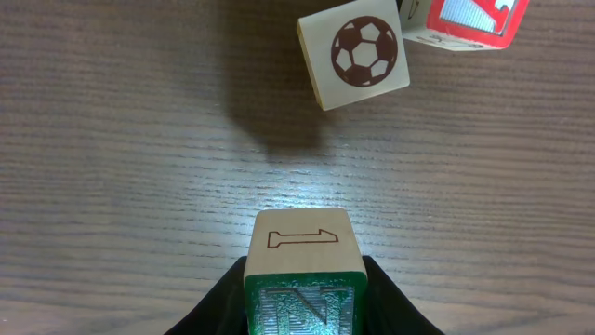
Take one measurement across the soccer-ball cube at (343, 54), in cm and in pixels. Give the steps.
Real size ≈ 3.1 cm
Opposite edges: (307, 65), (401, 38)
Apparent size = √((401 − 307)² + (65 − 38)²) = 98 px
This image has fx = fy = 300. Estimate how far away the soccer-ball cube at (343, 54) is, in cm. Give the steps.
Depth = focal length × real size ÷ apparent size = 300 × 3.1 ÷ 98 = 9.5 cm
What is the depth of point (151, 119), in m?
0.130
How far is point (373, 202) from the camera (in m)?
0.147
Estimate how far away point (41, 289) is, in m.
0.157
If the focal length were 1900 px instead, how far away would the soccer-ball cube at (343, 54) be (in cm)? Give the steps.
Depth = focal length × real size ÷ apparent size = 1900 × 3.1 ÷ 98 = 60.1 cm
